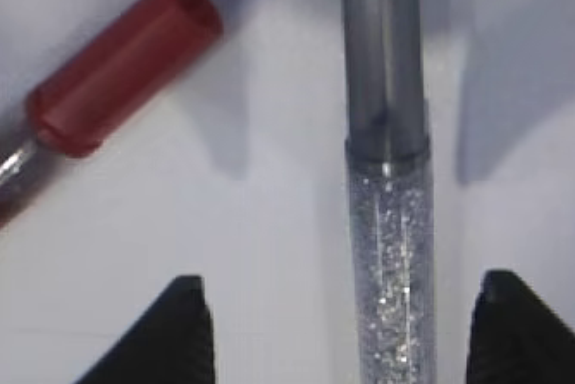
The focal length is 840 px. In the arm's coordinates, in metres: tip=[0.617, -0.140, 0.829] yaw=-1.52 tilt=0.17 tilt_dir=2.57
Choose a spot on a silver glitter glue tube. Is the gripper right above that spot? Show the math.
Silver glitter glue tube: at (388, 310)
Spot straight below the gripper: (347, 202)
Error right in the image: about 0.008 m
Error up in the image: about -0.019 m
Image right, in the arm's axes = (cos(yaw), sin(yaw)) = (cos(-1.52), sin(-1.52)) = (0.051, -0.999)
Image up, in the arm's axes = (-sin(yaw), cos(yaw)) = (0.999, 0.051)
Move = error right * image right + error up * image up = 0.008 * (0.051, -0.999) + (-0.019) * (0.999, 0.051) = (-0.019, -0.009) m
Target = tip + move = (0.617, -0.140) + (-0.019, -0.009) = (0.598, -0.149) m
Distance to move = sqrt((-0.019)^2 + (-0.009)^2) = 0.021 m
Lined up (within 0.02 m)? 0.021 >= 0.02, so no
